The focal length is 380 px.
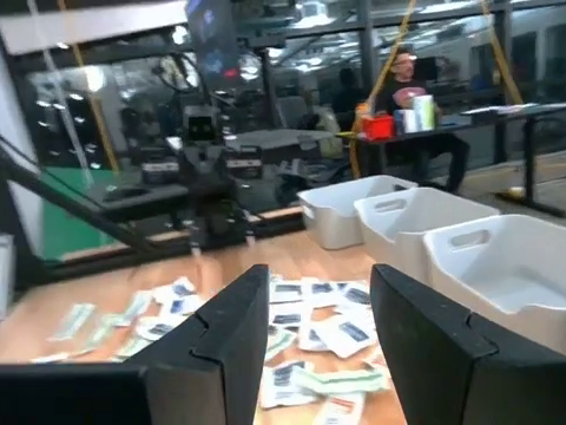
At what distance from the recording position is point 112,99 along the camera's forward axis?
10.763 feet

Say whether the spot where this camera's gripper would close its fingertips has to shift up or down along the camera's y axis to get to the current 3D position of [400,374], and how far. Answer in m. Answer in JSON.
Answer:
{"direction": "down", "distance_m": 0.017}

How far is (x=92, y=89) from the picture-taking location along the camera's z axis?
3245mm

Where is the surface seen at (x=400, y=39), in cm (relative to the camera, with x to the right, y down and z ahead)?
(111.1, -163.5, 356.7)

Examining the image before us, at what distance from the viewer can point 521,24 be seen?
12.090 feet

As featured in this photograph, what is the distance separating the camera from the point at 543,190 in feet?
10.586

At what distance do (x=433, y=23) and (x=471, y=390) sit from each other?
4206 millimetres

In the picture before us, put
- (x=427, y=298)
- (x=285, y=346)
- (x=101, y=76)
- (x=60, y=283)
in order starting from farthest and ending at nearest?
(x=101, y=76)
(x=60, y=283)
(x=285, y=346)
(x=427, y=298)

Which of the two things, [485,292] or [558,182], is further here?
[558,182]

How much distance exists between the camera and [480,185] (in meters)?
3.596

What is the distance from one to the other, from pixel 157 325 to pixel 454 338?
489 mm

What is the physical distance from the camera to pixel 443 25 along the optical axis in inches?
141.42

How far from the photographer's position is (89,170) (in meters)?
3.361

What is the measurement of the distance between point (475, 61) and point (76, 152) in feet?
12.621

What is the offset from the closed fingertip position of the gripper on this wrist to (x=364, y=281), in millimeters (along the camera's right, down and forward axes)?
(101, 77, 417)

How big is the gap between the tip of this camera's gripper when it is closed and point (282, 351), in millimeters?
327

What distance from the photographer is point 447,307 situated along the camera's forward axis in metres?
0.075

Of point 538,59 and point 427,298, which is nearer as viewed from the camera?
point 427,298

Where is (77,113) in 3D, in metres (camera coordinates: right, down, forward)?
(-1.764, -0.845, 3.273)

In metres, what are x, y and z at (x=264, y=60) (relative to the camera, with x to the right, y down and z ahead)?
(-0.074, -0.619, 1.554)

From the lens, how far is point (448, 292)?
15.17 inches

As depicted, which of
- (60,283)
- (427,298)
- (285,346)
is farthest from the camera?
(60,283)

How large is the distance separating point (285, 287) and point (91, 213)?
0.414m

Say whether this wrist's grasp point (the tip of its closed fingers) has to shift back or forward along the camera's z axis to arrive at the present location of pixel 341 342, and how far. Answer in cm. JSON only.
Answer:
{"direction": "forward", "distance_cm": 28.9}

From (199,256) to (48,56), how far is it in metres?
3.334

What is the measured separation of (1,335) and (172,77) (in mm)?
3098

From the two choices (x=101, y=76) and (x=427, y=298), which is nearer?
(x=427, y=298)
